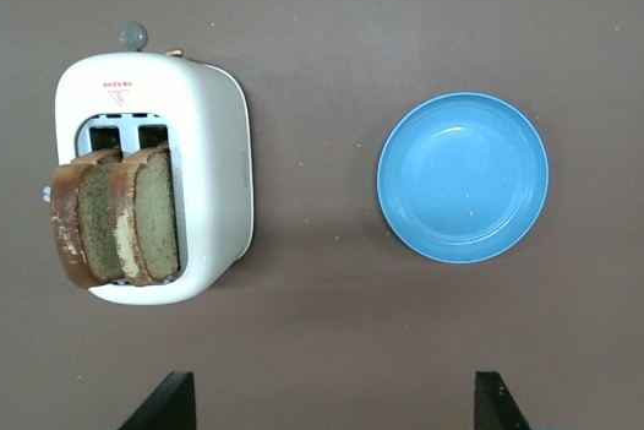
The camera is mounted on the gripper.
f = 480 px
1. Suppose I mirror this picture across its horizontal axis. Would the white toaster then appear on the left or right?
Left.
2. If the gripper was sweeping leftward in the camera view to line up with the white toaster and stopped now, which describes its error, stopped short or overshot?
Stopped short.
